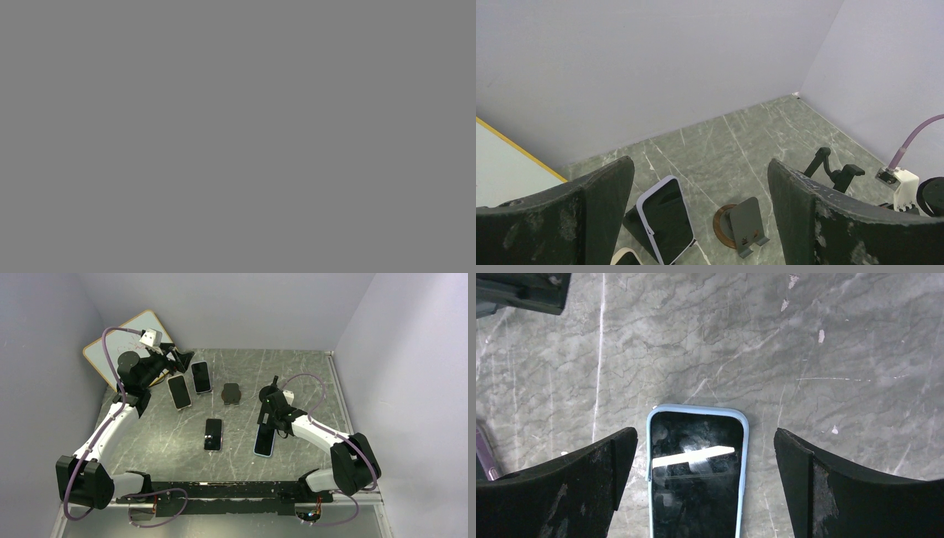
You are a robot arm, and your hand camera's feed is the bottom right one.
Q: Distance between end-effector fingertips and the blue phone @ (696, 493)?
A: roughly 6.9 centimetres
